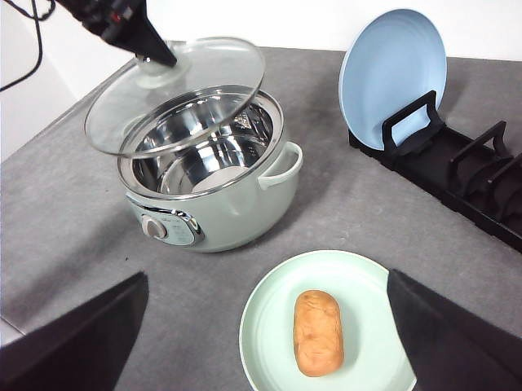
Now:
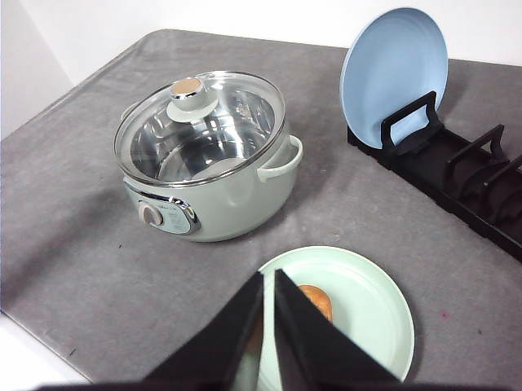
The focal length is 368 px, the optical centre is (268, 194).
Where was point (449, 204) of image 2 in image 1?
[454, 202]
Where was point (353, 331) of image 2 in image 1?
[362, 335]
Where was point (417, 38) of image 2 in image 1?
[413, 38]
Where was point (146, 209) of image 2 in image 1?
[149, 223]
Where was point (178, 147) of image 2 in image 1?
[178, 158]
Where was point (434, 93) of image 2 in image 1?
[434, 92]
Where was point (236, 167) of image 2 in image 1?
[238, 176]
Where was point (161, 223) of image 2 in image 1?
[165, 236]
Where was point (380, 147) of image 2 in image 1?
[382, 148]
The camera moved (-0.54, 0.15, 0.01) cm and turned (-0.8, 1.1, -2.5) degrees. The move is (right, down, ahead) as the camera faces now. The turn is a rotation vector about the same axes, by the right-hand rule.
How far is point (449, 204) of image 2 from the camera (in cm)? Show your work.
In image 1: (454, 202)
Lens distortion: small
Without the rotation = (454, 202) rotated by (0.8, -1.1, 2.5) degrees = (445, 205)
Shift in x = 445 - 449 = -4 px, too small to triangulate
Depth ≈ 49.9 cm
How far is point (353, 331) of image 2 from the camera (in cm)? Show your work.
In image 1: (362, 335)
Lens distortion: small
Without the rotation = (362, 335) rotated by (0.8, -1.1, 2.5) degrees = (348, 332)
Shift in x = 348 - 353 = -5 px, too small to triangulate
Depth ≈ 41.6 cm
